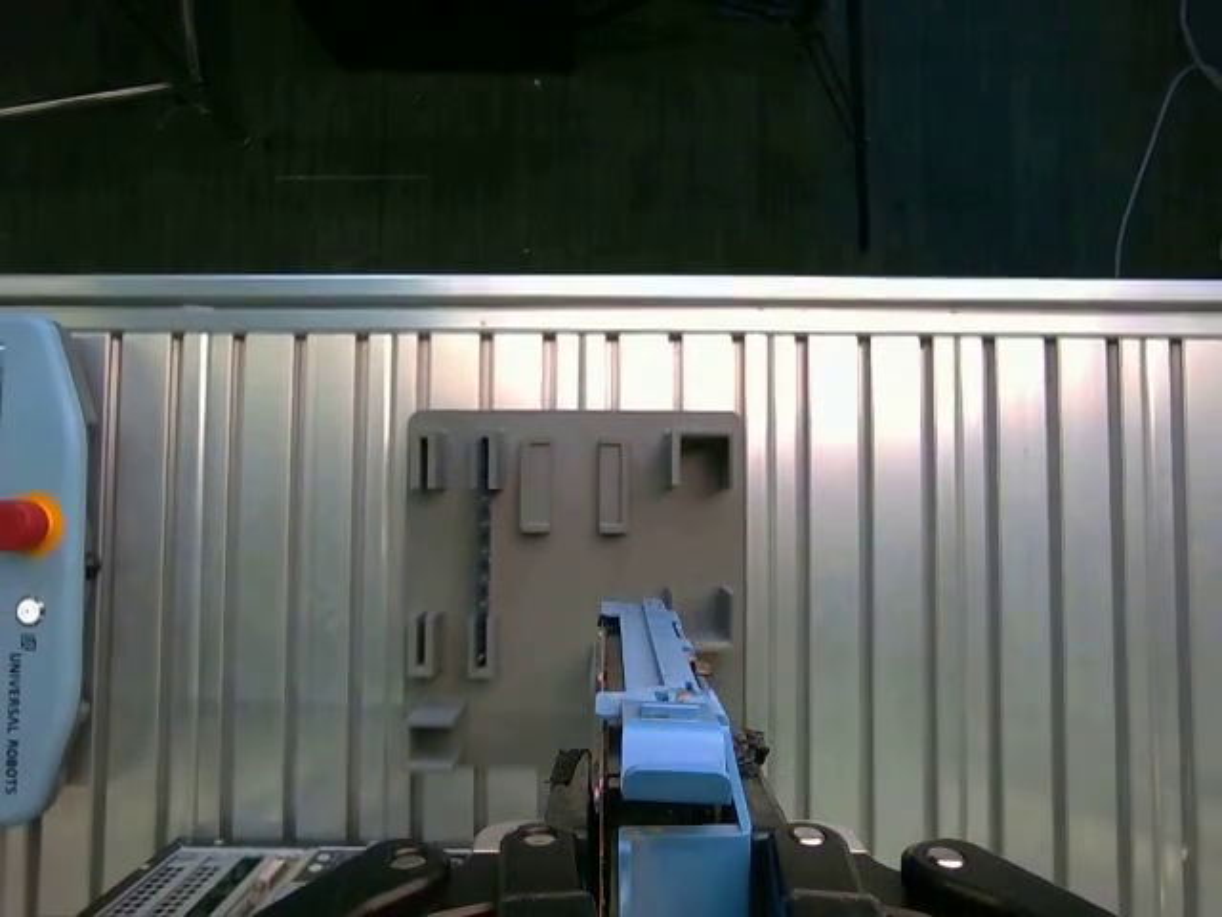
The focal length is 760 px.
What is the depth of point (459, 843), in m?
0.457
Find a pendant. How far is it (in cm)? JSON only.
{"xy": [29, 593], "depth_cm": 42.6}
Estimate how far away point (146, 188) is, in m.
1.295
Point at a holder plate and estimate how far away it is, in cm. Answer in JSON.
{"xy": [573, 574], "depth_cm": 45.8}
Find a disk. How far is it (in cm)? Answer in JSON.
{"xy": [661, 717], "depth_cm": 14.5}
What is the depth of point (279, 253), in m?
1.290
